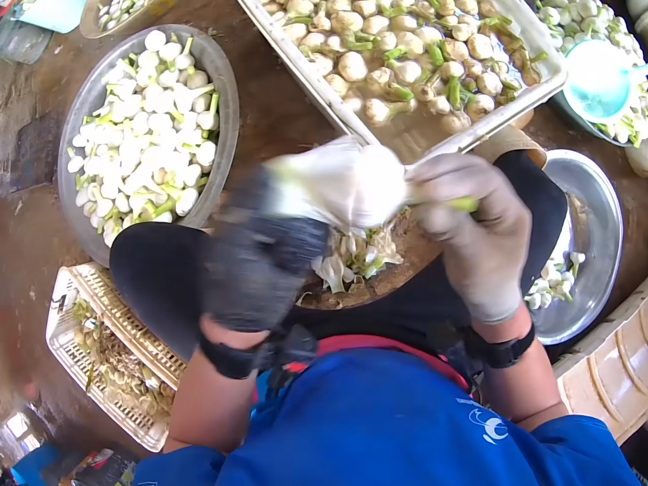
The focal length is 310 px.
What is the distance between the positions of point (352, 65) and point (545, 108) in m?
0.685

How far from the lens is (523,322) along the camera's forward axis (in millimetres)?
233

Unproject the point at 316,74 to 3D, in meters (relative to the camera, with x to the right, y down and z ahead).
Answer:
(-0.018, -0.276, 0.453)

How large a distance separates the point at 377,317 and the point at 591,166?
2.577ft

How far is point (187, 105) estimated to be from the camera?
653mm

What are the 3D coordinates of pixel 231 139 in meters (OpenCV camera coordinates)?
(-0.210, -0.231, 0.643)

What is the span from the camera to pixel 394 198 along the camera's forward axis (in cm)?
19.2

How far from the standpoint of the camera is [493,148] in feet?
1.963

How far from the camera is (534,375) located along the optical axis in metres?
0.243

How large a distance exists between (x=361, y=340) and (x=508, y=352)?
183 mm

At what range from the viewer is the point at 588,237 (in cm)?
75.7

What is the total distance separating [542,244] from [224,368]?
0.452 m

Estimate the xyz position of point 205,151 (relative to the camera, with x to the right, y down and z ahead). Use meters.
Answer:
(-0.290, -0.218, 0.684)

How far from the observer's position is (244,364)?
0.244 metres

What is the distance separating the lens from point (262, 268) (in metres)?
0.203

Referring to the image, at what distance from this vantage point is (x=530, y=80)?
0.481 m
